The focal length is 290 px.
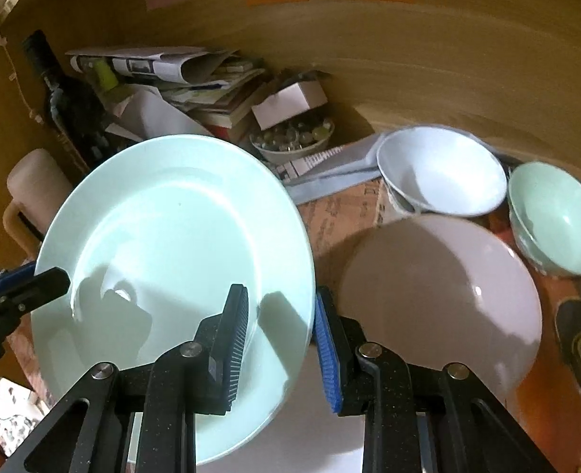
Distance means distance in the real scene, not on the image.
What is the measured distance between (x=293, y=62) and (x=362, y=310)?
1.004ft

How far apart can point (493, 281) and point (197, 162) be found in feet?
0.76

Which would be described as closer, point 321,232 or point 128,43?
point 321,232

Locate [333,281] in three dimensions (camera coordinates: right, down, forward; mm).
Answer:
(38, 39, 253)

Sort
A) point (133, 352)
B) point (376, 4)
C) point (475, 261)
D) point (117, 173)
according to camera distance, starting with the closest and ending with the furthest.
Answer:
point (133, 352) < point (117, 173) < point (475, 261) < point (376, 4)

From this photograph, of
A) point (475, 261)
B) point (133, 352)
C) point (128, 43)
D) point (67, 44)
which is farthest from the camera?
point (128, 43)

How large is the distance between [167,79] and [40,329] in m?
0.28

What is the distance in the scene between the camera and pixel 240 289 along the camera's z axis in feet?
0.36

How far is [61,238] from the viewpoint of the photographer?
145 mm

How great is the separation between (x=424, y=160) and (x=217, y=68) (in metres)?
0.28

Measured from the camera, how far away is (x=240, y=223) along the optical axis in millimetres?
140

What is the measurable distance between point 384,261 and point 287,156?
0.558 ft

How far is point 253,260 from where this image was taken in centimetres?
13.5

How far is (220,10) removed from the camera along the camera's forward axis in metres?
0.29

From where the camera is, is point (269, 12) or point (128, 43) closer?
point (269, 12)

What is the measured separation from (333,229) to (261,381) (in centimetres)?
19.7

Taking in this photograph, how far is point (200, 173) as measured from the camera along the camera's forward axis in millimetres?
144

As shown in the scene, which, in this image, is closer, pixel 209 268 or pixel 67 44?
pixel 209 268

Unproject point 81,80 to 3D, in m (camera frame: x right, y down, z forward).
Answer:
(-0.232, -0.173, 0.229)

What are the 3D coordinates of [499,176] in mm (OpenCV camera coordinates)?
(217, -58, 241)

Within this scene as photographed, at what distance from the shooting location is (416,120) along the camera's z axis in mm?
322

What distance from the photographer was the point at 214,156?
0.14 metres

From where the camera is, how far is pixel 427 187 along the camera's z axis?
11.87 inches
